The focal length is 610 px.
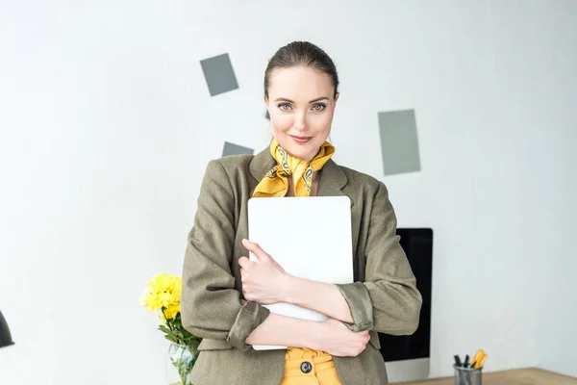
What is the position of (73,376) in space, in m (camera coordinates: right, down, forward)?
(-0.58, 0.50, 1.65)

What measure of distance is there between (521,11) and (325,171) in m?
1.47

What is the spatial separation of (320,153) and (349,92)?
86cm

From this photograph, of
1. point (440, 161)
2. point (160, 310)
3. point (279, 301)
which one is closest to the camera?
point (279, 301)

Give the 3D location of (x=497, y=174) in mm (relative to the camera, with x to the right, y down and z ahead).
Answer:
(760, -65, 2207)

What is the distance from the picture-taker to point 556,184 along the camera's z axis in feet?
7.51

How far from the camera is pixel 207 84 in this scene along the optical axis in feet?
5.99

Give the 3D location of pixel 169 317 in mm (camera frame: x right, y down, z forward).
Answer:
(-285, 299, 1459)

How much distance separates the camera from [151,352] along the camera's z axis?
1736mm

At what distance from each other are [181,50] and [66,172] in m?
0.49

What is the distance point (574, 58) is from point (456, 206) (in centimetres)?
78

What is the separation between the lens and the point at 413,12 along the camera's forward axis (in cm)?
213

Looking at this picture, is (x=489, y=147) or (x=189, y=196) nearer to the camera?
(x=189, y=196)

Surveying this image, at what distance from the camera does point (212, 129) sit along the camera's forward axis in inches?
72.2

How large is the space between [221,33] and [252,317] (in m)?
1.09

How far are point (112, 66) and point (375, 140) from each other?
0.88 metres

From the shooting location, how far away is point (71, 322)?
1.65 meters

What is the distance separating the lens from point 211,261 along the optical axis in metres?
1.06

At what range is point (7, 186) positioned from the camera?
1.60m

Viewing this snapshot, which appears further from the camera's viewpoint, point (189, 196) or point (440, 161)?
point (440, 161)

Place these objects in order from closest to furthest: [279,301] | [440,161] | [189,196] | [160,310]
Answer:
[279,301] → [160,310] → [189,196] → [440,161]

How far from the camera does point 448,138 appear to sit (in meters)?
2.16

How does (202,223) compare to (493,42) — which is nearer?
(202,223)
